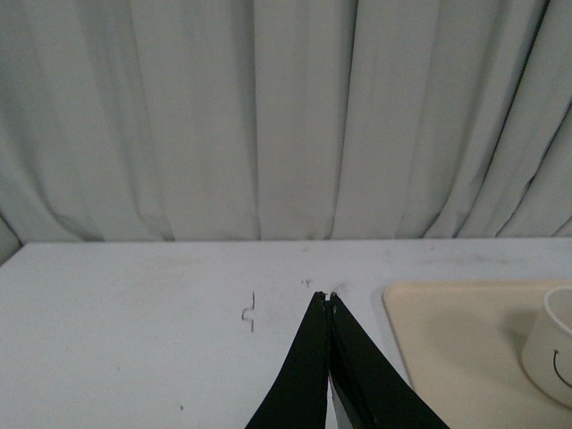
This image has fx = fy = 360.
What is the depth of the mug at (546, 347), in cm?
35.3
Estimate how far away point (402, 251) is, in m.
0.588
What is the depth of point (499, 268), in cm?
54.8
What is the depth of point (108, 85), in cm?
44.5
